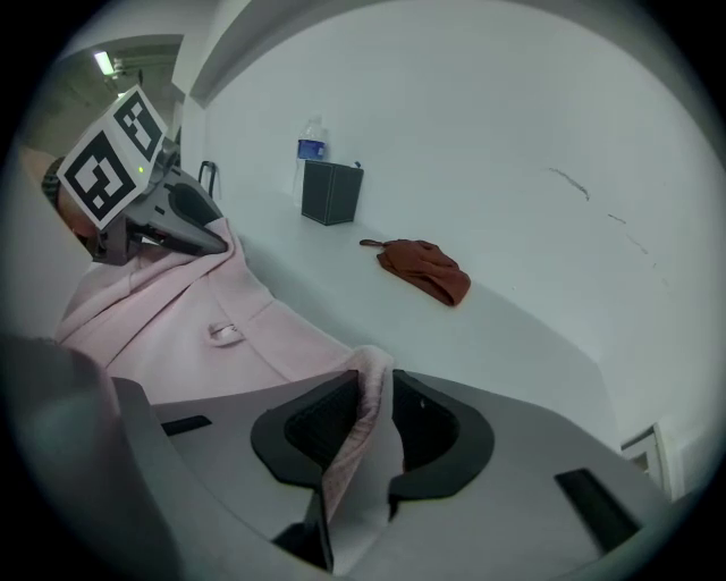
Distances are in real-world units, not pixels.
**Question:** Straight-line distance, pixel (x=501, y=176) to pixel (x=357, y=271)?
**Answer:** about 26.7 cm

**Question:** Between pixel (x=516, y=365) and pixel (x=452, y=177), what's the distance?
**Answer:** about 29.0 cm

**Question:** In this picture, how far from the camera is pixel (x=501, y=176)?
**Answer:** about 19.6 cm

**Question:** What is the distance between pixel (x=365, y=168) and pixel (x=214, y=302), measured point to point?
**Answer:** about 34.9 cm

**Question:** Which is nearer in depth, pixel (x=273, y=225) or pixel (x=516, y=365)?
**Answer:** pixel (x=516, y=365)

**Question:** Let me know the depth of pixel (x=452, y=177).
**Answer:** about 24.0 cm

